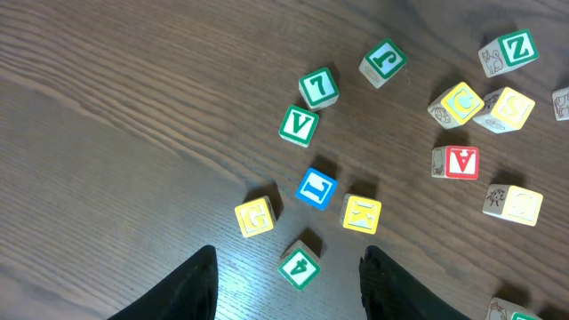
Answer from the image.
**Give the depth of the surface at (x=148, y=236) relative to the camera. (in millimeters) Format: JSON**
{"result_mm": 304}

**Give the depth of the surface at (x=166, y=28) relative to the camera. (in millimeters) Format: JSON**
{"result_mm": 312}

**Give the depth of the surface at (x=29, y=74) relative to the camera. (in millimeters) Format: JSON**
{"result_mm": 319}

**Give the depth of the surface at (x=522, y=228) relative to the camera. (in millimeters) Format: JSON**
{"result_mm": 282}

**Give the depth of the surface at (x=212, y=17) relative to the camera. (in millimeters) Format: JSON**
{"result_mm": 309}

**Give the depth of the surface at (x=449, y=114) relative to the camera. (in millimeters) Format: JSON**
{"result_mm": 264}

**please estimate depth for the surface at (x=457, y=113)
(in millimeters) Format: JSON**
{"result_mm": 261}

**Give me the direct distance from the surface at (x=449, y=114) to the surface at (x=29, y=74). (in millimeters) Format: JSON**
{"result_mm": 443}

